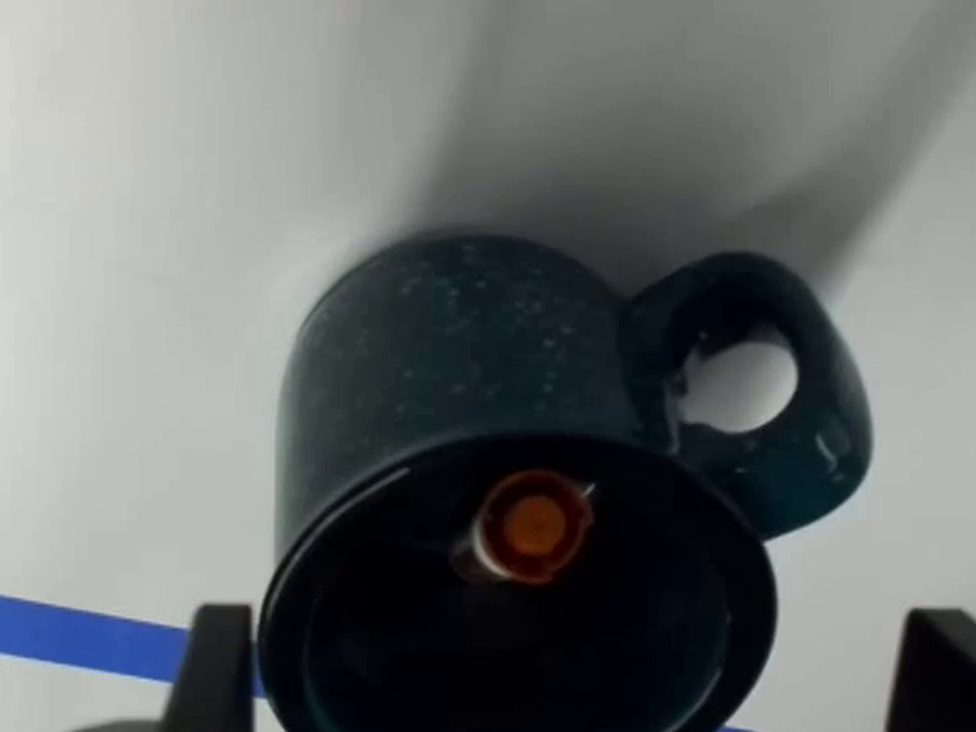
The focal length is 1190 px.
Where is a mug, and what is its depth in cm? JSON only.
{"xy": [520, 651], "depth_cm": 28.9}
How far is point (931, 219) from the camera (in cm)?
28.7
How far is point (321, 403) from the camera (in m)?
0.25
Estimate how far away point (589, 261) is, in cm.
29.1
